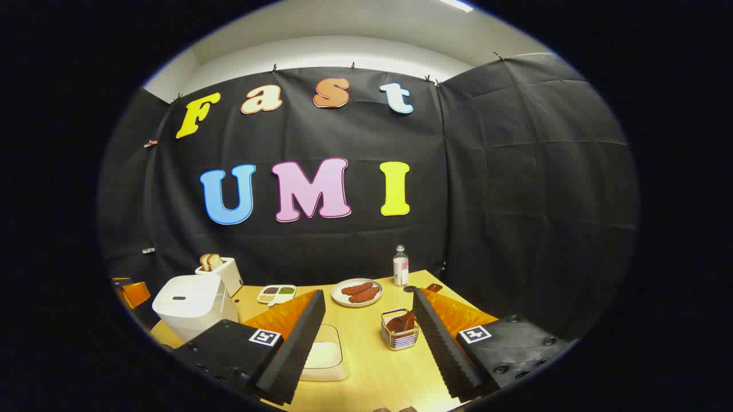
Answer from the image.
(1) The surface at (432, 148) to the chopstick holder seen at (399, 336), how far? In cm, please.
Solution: 110.8 centimeters
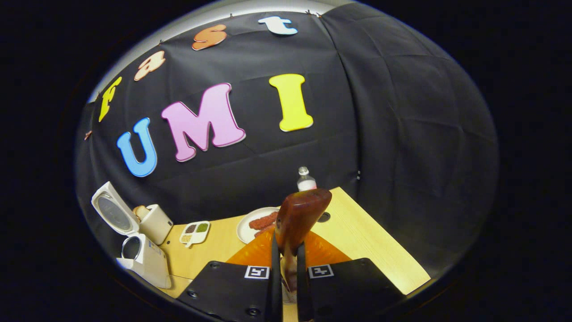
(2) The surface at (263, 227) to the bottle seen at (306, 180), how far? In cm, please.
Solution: 24.7 centimeters
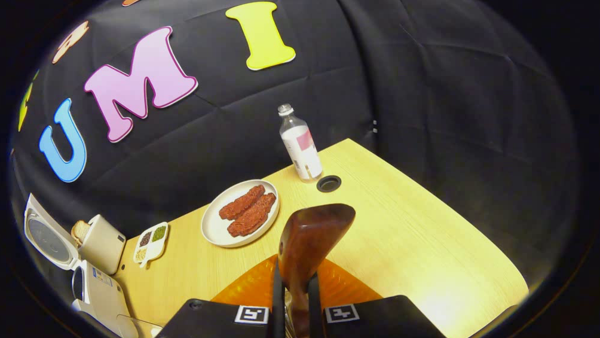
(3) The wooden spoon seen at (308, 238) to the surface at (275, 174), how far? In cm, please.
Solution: 46.2 centimeters
